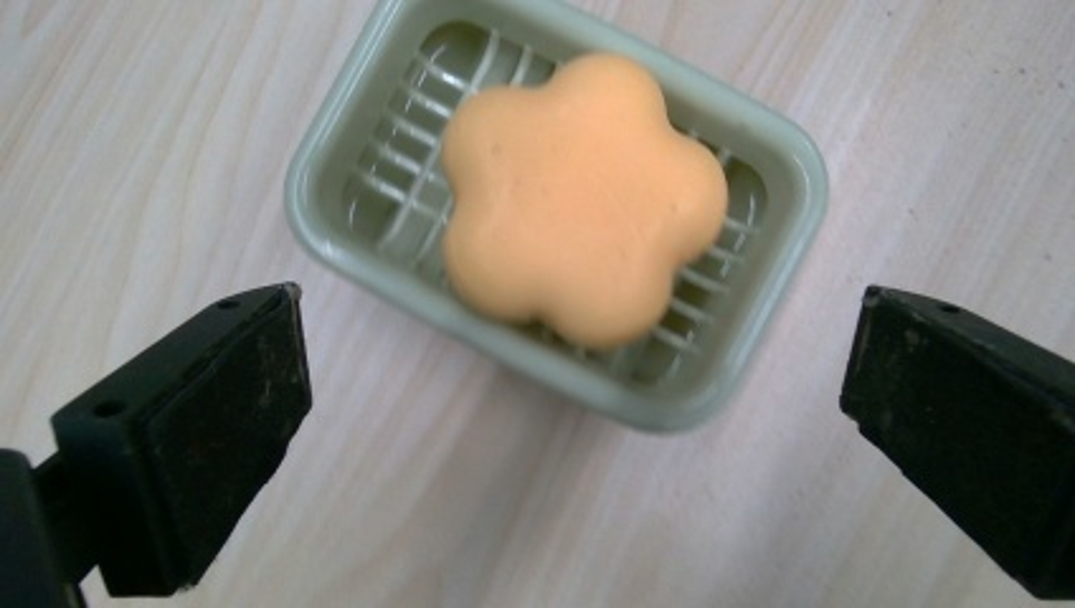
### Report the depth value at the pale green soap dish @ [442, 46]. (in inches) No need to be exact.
roughly 6 inches

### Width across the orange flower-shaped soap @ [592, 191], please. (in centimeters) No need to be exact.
roughly 6 centimeters

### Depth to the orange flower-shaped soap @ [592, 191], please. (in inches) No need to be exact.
roughly 5 inches

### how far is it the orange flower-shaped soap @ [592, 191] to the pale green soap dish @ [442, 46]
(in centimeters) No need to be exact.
roughly 7 centimeters

